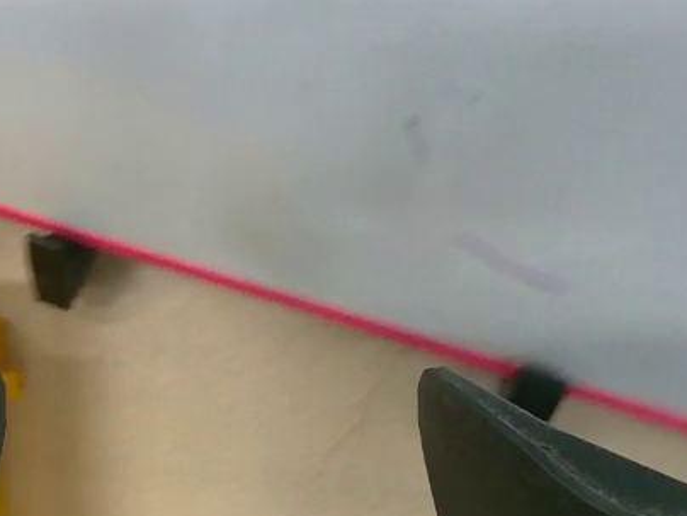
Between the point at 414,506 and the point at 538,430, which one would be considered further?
the point at 414,506

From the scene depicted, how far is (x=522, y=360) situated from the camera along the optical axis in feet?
0.734

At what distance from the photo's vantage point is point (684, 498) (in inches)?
3.50

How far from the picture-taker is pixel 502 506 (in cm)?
11.0

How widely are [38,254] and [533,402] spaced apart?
0.160 m

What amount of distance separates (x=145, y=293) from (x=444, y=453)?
0.149 meters

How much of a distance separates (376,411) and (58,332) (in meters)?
0.118

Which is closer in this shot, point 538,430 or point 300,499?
point 538,430

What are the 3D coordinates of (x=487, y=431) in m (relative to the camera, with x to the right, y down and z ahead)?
(0.021, 0.027, 0.117)

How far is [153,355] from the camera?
0.254m

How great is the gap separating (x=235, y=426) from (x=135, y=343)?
0.047 meters

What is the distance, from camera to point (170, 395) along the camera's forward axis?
9.96 inches

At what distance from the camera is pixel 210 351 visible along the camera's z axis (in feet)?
0.829

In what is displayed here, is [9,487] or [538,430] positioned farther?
[9,487]

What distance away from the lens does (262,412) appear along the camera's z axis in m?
0.250

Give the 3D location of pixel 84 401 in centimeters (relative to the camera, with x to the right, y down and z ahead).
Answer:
(-9.5, 5.2, 25.6)

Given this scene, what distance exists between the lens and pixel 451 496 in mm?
132

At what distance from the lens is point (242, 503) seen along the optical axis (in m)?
0.249

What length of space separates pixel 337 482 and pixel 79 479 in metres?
0.095

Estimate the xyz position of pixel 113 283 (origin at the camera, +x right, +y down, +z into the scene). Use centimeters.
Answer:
(-8.3, 0.9, 25.6)

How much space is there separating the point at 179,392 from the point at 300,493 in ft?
0.178
